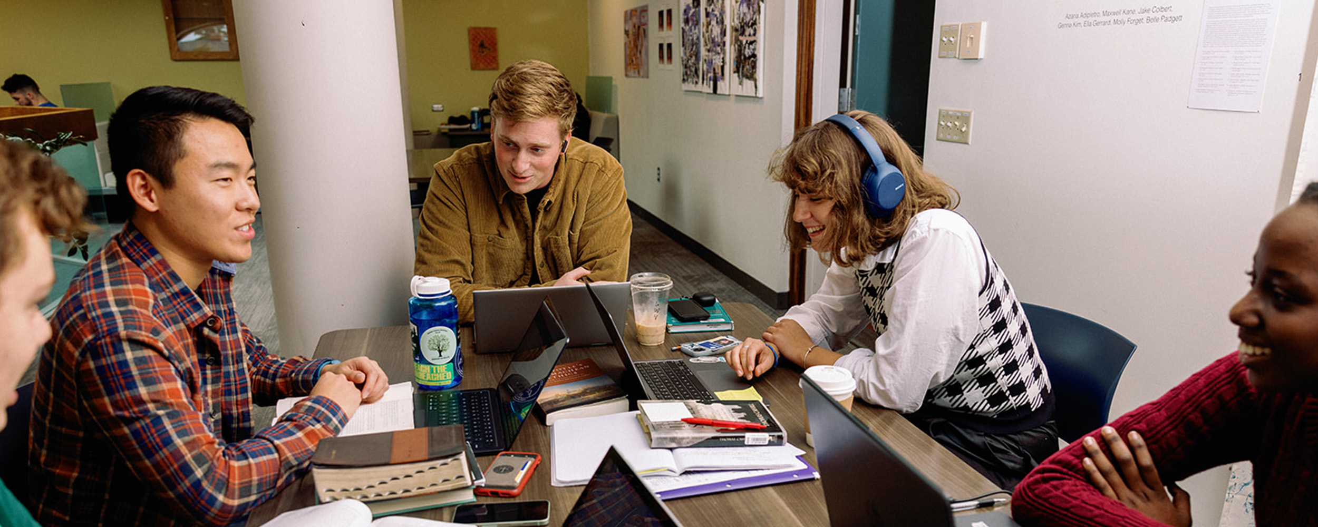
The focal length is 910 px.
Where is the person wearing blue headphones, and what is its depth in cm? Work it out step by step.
Pixel: (907, 298)
Edges: (796, 135), (1023, 475)
Size in pixels = √((1023 - 796)² + (475 - 135)²) = 409 px
Real size ≈ 79.7 cm
Distance from the camera = focal length × real size / size in pixels = 910 × 79.7 / 409 = 177.3 cm
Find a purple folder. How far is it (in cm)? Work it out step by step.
Pixel: (744, 482)
Edges: (659, 497), (817, 470)
Size in pixels = √((817 - 659)² + (497 - 470)²) = 160 px
Real size ≈ 24.5 cm
Distance from the camera = focal length × real size / size in pixels = 910 × 24.5 / 160 = 139.3 cm
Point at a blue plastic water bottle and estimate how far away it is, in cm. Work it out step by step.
Pixel: (435, 333)
Edges: (428, 277), (441, 389)
Size in pixels = √((441 - 428)² + (389 - 277)²) = 113 px
Real size ≈ 20.9 cm
Distance from the camera = focal length × real size / size in pixels = 910 × 20.9 / 113 = 168.3 cm
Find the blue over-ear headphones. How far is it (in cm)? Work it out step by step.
Pixel: (875, 173)
Edges: (844, 114), (891, 212)
Size in pixels = √((891 - 844)² + (212 - 114)²) = 109 px
Real size ≈ 21.2 cm
Distance from the camera = focal length × real size / size in pixels = 910 × 21.2 / 109 = 177.0 cm
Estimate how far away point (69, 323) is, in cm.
124.8
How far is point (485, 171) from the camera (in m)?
2.357
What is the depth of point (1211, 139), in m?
2.214
